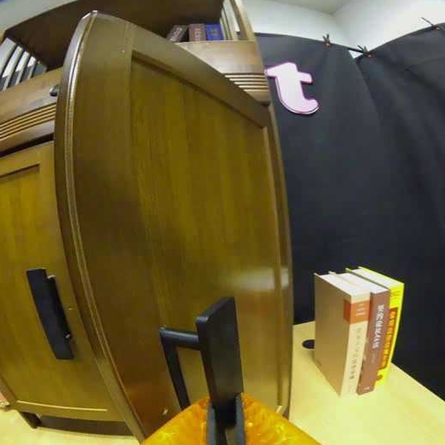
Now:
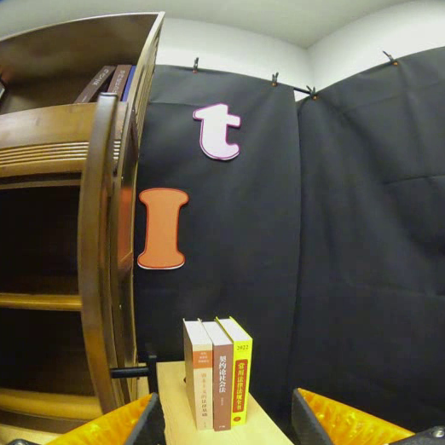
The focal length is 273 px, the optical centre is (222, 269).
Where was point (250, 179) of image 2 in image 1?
[335, 132]
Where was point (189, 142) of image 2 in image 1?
[268, 98]
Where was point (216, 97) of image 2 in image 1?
[280, 57]
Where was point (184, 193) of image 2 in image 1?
hidden
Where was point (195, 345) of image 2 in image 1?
[353, 296]
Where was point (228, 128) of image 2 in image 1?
[302, 84]
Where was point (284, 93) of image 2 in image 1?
[340, 52]
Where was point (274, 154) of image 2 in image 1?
[351, 107]
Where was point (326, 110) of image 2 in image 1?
[386, 67]
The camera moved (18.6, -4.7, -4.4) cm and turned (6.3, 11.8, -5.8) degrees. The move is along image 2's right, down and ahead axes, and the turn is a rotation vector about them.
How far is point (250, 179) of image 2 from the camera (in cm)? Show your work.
In image 1: (335, 132)
Lens distortion: too large to triangulate
Depth ≈ 104.9 cm
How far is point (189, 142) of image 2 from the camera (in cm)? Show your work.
In image 1: (268, 98)
Lens distortion: too large to triangulate
Depth ≈ 95.6 cm
